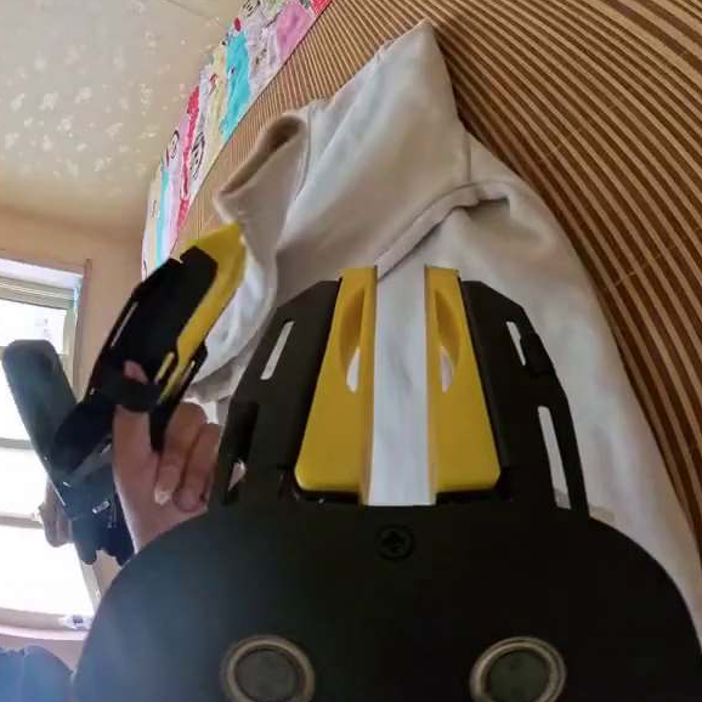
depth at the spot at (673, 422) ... 112 mm
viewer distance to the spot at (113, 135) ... 1140 mm
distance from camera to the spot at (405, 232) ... 210 mm
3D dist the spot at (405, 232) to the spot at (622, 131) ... 150 mm
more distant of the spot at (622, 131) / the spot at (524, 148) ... The spot at (524, 148)
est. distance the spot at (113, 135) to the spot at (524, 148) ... 1764 mm
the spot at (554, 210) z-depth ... 154 mm
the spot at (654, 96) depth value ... 97 mm
